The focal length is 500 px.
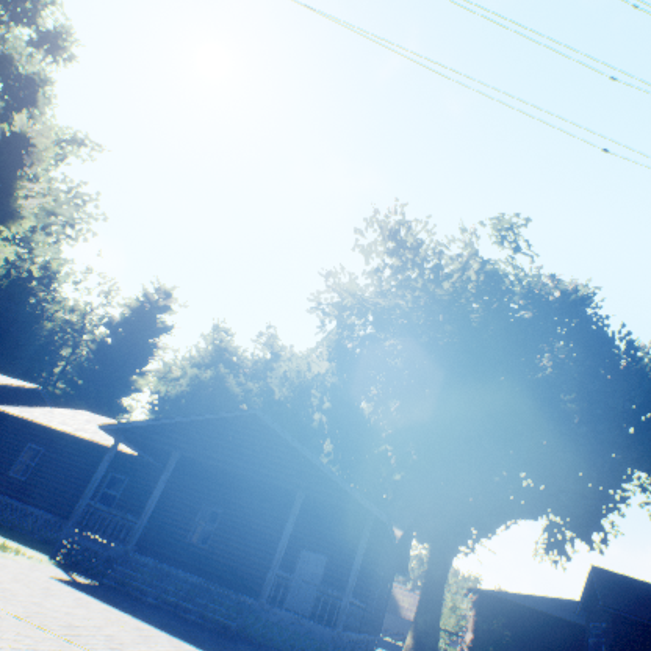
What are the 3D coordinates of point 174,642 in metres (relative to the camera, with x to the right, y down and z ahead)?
(-3.17, 6.77, 11.10)

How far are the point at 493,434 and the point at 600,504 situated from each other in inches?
463

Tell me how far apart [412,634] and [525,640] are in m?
19.0

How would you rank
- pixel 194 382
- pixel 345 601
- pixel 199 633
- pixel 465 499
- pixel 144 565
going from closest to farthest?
pixel 199 633, pixel 345 601, pixel 144 565, pixel 465 499, pixel 194 382

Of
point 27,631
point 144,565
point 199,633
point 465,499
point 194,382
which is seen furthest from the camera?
point 194,382

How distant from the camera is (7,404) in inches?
1083

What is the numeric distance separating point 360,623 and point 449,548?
17.3 m

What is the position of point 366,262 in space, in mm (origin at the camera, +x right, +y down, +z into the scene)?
(3256, -4759, 37355)

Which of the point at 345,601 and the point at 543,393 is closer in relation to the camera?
the point at 345,601

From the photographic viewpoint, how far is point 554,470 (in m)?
32.9

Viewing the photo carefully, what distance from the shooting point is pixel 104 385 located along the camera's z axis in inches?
2048

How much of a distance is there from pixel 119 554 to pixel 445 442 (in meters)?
20.0

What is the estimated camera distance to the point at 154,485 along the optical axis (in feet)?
77.7

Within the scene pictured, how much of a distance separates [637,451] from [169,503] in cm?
2826

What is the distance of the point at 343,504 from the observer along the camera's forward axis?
1683 cm

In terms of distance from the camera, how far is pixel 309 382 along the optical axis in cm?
3735

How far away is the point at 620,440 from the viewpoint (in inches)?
1228

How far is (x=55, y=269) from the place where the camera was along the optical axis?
58.6m

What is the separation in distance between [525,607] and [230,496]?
36.8 m

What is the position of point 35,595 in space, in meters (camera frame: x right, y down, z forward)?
(-5.81, 5.45, 10.65)

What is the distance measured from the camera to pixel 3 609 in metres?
8.52

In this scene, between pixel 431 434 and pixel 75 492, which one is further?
pixel 431 434
